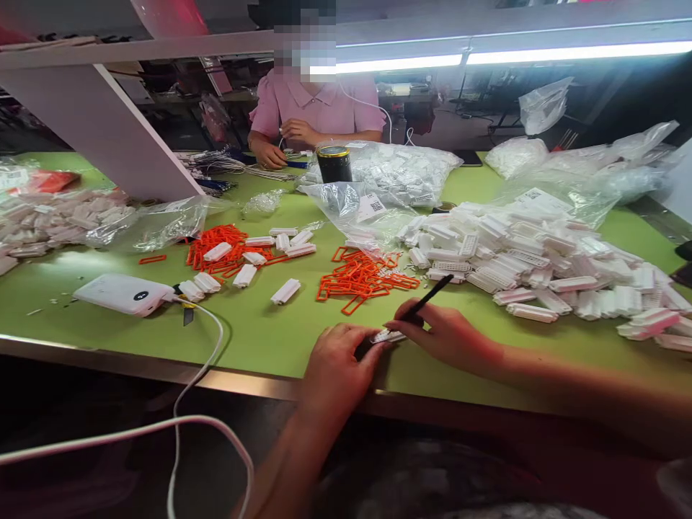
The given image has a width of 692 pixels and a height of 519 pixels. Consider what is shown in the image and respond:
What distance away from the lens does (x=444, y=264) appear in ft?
1.26

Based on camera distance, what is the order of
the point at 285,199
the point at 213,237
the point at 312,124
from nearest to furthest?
the point at 213,237 < the point at 285,199 < the point at 312,124

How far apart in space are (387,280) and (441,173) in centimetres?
40.1

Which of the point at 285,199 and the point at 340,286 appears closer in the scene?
the point at 340,286

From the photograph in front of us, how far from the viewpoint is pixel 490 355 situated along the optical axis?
0.759 ft

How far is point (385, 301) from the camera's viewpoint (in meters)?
0.36

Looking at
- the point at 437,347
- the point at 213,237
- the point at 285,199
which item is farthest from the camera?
the point at 285,199

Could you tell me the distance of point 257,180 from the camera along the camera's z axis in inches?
28.34

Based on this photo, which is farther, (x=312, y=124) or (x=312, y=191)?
(x=312, y=124)

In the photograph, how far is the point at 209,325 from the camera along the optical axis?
14.52 inches

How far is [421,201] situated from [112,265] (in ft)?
2.21

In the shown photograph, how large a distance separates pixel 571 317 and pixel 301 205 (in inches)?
23.01

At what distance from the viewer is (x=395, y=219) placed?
51.2 cm

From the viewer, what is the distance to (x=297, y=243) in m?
0.46

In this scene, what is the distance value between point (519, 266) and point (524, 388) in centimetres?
21.2

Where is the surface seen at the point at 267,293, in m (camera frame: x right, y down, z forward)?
(-0.129, 0.075, 0.396)

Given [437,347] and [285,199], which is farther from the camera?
[285,199]

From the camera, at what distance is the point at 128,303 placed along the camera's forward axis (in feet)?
1.23

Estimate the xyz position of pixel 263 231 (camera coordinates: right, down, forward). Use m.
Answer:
(-0.186, -0.083, 0.541)

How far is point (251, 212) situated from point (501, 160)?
0.70 m

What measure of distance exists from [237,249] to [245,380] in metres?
0.30

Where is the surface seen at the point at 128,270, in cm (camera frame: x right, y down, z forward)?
(-43.1, 2.8, 48.8)

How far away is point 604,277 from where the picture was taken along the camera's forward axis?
0.33m
